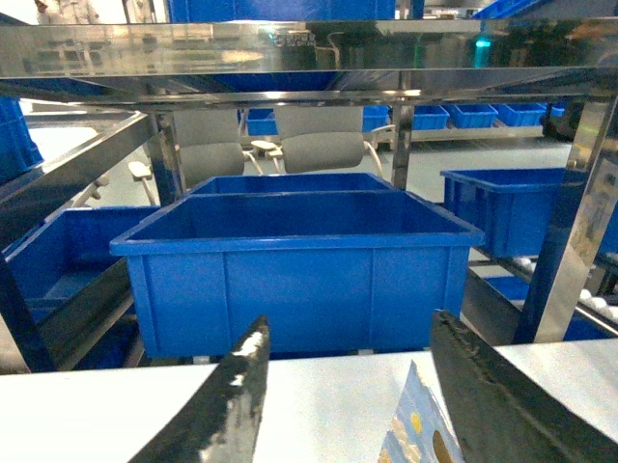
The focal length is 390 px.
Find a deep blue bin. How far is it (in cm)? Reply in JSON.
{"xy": [349, 270], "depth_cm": 49.8}
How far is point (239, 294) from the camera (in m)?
0.502
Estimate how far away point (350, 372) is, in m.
0.435
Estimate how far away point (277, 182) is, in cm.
107.2
